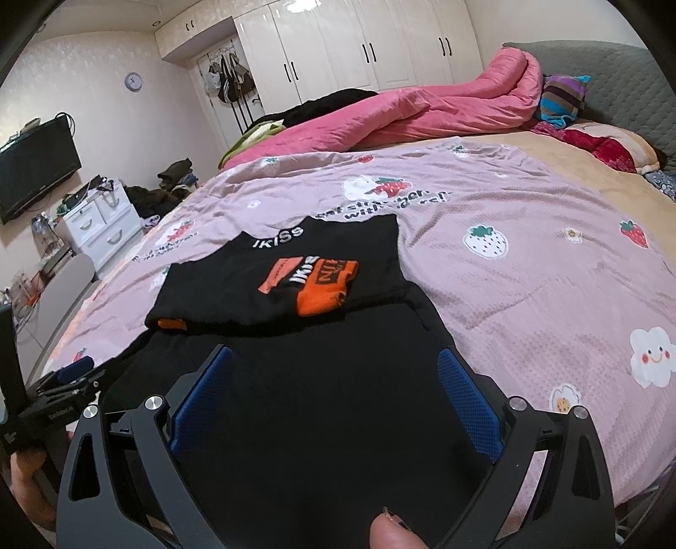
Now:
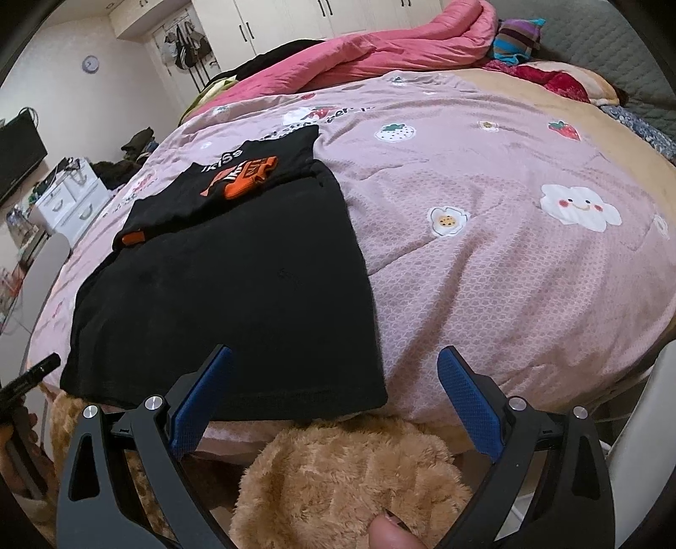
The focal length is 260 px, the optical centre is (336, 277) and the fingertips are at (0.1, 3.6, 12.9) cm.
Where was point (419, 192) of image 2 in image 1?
[539, 364]
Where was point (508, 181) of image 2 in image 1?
[610, 343]
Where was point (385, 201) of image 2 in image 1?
[508, 377]
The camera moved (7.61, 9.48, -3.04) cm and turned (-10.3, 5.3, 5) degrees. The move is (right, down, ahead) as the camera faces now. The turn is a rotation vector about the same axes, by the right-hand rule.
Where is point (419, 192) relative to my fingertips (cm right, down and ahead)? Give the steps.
Match in image 1: (539, 364)
Lens distortion: too large to triangulate
Estimated depth ≈ 19.5 cm
Right of the camera ≈ 6.8 cm
Down from the camera ≈ -6.9 cm
Offset = (right, down, depth) - fingertips = (6.8, -6.9, 19.5) - (0.1, 3.6, 12.9) = (6.7, -10.5, 6.6) cm
Would the fingertips close on that exact spot? no
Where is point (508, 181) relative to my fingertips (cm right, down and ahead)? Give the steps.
Match in image 1: (610, 343)
Lens distortion: too large to triangulate
Estimated depth ≈ 18.2 cm
Right of the camera ≈ 15.4 cm
Down from the camera ≈ -8.6 cm
Offset = (right, down, depth) - fingertips = (15.4, -8.6, 18.2) - (0.1, 3.6, 12.9) = (15.3, -12.2, 5.3) cm
Would the fingertips close on that exact spot? no
